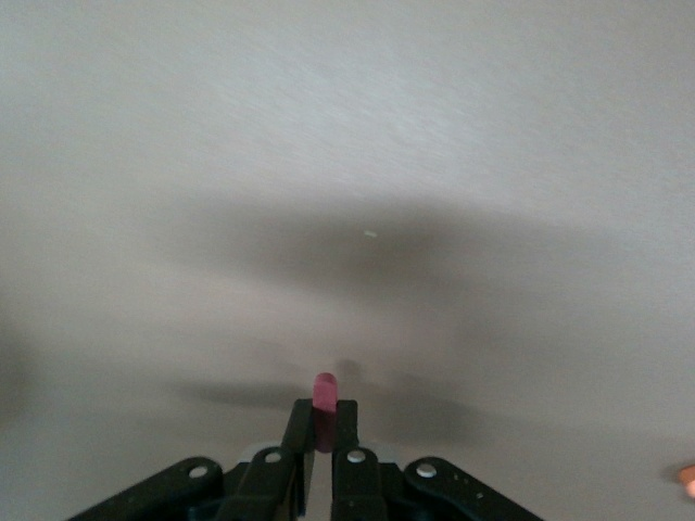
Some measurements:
Am I right that the point at column 657, row 496 is closer to the camera than the point at column 413, row 63, or not?
Nope.

How far into the scene is the point at column 427, row 156, counting from the camera? Tell me briefly.
16 cm, roughly.

Who is nearer to the camera, the point at column 103, row 310 or the point at column 277, row 45? Answer in a sentence.
That's the point at column 277, row 45.

Can you measure the point at column 179, row 34 to the point at column 103, row 310? Tell me briefly.
About 12 cm, straight-line.

Is the point at column 433, row 474 set back farther from the camera than the point at column 179, row 34?
Nope.

